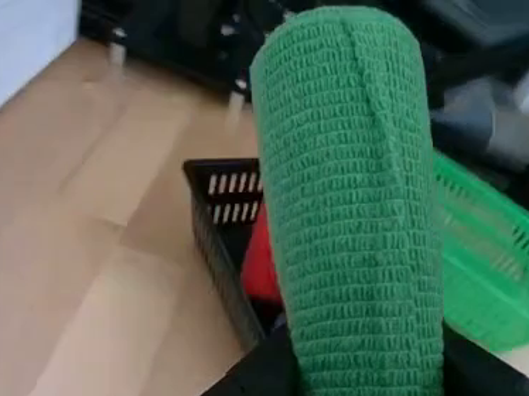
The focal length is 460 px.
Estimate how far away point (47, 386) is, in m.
0.214
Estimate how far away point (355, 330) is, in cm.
7.9
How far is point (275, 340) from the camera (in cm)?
9.1
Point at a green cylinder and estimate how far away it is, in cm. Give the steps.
Location: (358, 241)
Edges: (276, 270), (439, 251)
Size in the image = sqrt((439 - 276)^2 + (270 - 251)^2) = 164 px
Physical size: about 3.1 cm
Distance = focal length * physical size / size in the image = 460 * 3.1 / 164 = 8.7 cm
